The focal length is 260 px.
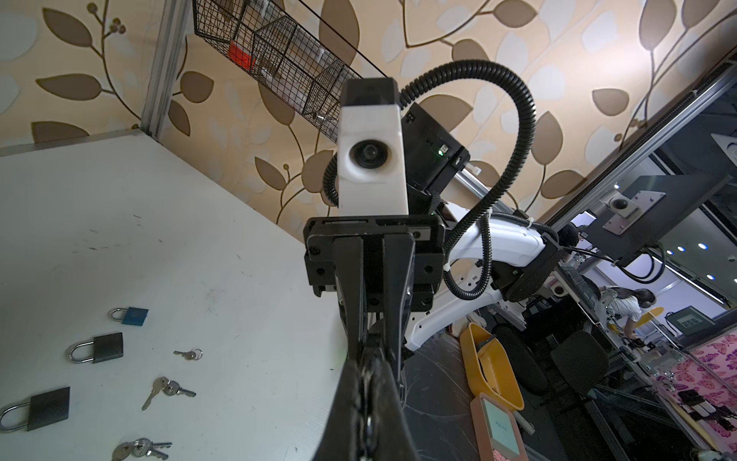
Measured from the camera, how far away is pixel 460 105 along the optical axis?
61.2 cm

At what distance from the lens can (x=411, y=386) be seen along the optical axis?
615mm

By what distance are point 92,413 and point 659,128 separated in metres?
1.066

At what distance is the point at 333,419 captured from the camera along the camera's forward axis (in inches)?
2.63

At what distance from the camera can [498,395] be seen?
0.683 meters

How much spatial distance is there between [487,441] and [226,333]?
62.3 centimetres

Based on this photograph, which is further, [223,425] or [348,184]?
[223,425]

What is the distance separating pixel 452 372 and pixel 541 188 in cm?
53.3

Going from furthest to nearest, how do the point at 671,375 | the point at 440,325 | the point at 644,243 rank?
1. the point at 671,375
2. the point at 644,243
3. the point at 440,325

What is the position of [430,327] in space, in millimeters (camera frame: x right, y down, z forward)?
(118, 170, 482)

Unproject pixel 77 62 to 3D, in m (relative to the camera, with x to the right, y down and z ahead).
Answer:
(-0.559, -0.300, 0.492)

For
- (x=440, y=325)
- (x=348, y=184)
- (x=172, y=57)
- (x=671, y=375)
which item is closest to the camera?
(x=348, y=184)

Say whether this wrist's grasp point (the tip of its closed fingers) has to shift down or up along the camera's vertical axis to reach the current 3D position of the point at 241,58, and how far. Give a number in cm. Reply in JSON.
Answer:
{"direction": "up", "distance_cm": 37.2}

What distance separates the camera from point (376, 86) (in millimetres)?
136

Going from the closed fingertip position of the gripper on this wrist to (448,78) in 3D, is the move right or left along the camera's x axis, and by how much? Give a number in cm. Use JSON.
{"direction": "right", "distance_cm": 4.4}

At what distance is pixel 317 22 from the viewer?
1.860ft

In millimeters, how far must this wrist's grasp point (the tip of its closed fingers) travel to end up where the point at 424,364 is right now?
683

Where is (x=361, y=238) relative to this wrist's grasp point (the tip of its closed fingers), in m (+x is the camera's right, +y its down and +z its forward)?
(-0.004, -0.045, 0.076)

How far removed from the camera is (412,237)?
167 millimetres

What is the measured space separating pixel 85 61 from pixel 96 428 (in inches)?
24.08

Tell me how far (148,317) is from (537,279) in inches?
24.82

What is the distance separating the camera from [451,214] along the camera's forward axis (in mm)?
312

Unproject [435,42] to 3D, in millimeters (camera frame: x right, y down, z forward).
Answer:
(150, -388, 566)

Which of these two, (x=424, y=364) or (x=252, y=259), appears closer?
(x=252, y=259)

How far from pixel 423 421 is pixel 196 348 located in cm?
48.2

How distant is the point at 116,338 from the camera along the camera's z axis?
354 mm

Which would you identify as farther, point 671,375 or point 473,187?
point 671,375
